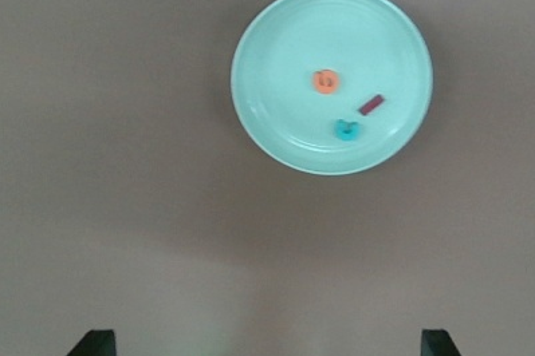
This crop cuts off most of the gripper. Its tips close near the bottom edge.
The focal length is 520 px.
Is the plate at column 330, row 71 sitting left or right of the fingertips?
Right.
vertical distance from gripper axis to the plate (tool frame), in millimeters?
Up by 105 mm.
